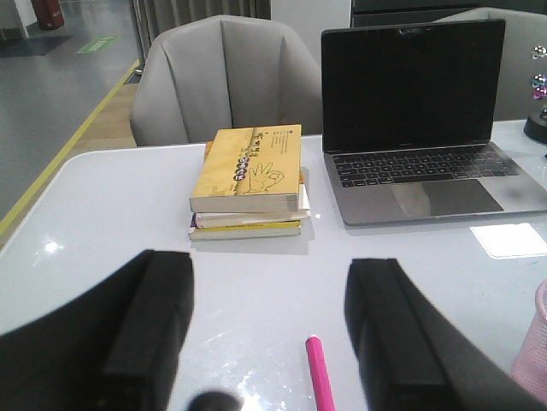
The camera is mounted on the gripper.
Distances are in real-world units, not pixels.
Euclidean distance the point at (243, 304) to the point at (345, 274)	0.13 meters
camera range to the point at (521, 196)	0.61 meters
the point at (244, 368) distance to camera	0.41 meters
the point at (309, 110) / the point at (244, 368) distance	0.72 meters
the point at (263, 25) z distance from camera	1.05 meters
